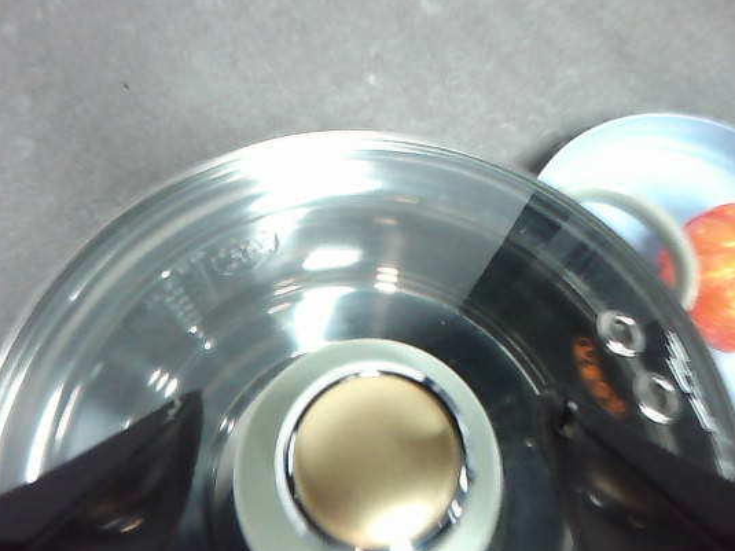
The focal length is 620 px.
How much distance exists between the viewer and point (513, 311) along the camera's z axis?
244 mm

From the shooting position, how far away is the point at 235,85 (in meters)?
0.405

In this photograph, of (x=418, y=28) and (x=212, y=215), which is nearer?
(x=212, y=215)

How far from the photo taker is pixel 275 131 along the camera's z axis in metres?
0.394

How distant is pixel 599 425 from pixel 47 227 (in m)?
0.344

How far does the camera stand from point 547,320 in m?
0.233

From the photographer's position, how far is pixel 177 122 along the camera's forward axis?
39.3 cm

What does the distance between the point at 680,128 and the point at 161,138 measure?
321 mm

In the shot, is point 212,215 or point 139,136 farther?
point 139,136

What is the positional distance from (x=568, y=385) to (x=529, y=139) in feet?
0.724

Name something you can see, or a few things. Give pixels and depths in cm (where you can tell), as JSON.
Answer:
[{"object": "knob", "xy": [375, 467], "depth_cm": 13.9}, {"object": "glass lid", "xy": [334, 254]}]

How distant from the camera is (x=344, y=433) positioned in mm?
141

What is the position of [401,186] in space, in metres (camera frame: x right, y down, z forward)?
(0.013, -0.034, 0.238)

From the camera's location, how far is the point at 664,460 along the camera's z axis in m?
0.096

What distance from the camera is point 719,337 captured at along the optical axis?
1.044 ft

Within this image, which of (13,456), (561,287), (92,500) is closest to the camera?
(92,500)

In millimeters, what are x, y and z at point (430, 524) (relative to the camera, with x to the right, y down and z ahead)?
(14, 54, 135)

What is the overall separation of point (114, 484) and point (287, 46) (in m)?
0.374
